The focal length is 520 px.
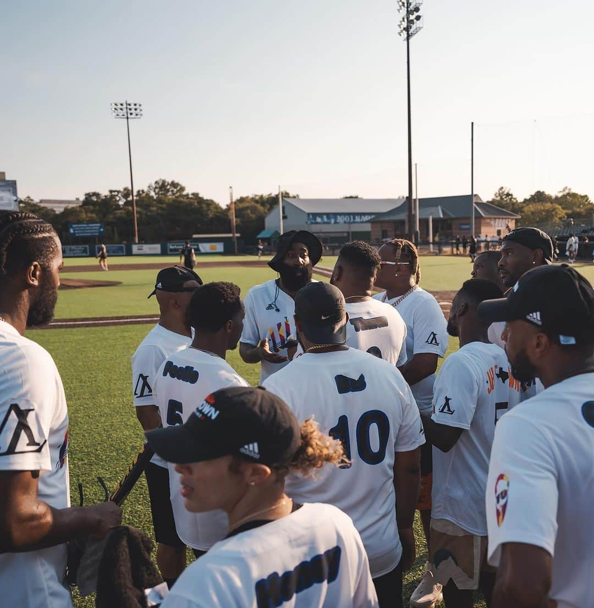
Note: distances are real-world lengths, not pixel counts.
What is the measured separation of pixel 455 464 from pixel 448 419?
0.40 metres

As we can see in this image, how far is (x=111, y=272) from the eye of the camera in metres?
34.8

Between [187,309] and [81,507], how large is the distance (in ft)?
4.64

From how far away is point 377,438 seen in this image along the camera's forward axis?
268 cm

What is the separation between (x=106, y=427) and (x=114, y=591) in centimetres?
578

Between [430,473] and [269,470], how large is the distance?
2.40 metres

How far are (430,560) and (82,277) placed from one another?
3015cm

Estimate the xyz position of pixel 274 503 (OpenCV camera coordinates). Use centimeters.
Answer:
(-7, 65, 171)

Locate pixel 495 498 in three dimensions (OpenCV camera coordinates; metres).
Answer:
(0.65, 0.64, 1.72)

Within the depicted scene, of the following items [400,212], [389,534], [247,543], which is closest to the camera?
[247,543]

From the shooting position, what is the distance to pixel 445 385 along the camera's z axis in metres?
3.10

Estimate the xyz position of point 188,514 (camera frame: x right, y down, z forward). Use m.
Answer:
(-0.62, 1.19, 2.97)

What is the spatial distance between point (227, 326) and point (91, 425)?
15.4 feet

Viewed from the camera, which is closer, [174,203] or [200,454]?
[200,454]

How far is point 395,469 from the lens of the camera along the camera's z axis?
2.86m

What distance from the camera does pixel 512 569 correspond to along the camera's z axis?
1.59 meters

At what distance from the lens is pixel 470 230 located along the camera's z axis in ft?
220

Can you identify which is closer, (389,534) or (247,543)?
(247,543)

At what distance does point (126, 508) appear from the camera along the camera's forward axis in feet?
16.0

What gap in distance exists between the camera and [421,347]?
4.61 m

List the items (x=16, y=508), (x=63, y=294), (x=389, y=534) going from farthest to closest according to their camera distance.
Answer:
(x=63, y=294) > (x=389, y=534) > (x=16, y=508)

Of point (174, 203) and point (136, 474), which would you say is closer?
point (136, 474)

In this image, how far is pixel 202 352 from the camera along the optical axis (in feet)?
10.2
